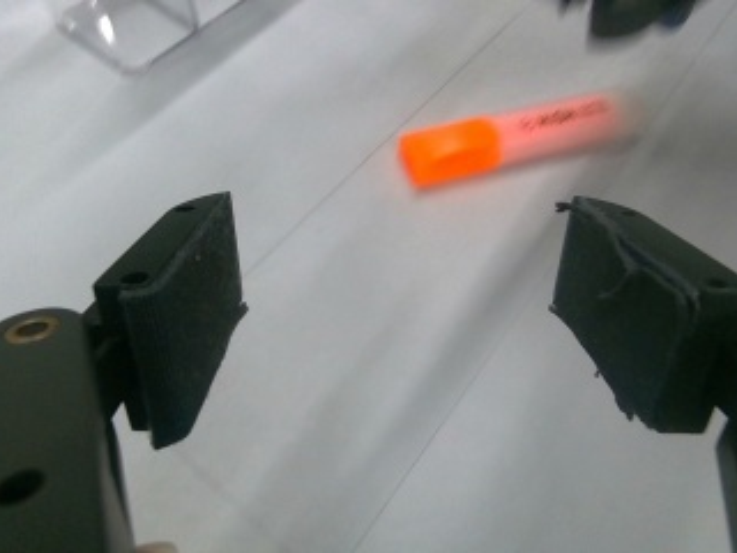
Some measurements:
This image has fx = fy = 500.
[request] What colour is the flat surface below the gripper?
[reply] The surface is white to light grey.
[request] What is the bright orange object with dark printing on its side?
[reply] A highlighter pen
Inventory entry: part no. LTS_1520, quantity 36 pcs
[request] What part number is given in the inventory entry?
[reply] The part number is LTS_1520.
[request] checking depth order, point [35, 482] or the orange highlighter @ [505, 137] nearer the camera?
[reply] point [35, 482]
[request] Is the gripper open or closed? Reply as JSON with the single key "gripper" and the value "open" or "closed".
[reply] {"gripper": "open"}
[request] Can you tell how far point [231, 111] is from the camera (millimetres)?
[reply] 229 millimeters
